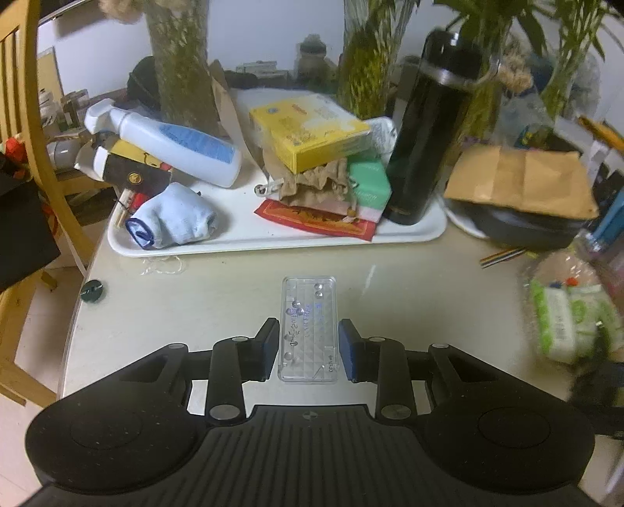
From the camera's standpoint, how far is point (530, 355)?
0.25m

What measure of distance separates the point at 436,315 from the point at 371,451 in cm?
26.2

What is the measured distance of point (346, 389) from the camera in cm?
22.7

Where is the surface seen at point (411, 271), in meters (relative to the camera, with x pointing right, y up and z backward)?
(0.115, -0.013, -0.314)

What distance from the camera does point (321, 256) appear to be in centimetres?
31.5

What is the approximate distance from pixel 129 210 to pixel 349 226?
27.2cm

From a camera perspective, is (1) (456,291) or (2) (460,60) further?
(1) (456,291)

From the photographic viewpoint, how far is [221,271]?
0.29 meters

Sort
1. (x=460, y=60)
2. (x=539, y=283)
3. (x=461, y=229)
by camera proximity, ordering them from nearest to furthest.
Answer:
(x=460, y=60) → (x=539, y=283) → (x=461, y=229)

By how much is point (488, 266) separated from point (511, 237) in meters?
0.05

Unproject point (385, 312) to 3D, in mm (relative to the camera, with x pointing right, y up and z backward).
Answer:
(75, -52, -278)

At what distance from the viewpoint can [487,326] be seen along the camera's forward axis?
0.27 meters

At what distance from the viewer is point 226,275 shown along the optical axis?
28.8 centimetres

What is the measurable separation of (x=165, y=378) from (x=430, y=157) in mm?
308

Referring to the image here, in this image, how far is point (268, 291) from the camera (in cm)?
28.1

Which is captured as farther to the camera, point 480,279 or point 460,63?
point 480,279

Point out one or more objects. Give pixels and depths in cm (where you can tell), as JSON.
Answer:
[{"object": "clear rectangular plastic case", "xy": [308, 330]}, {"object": "beige table", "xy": [218, 296], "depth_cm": 27.1}]

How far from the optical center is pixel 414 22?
61.5cm
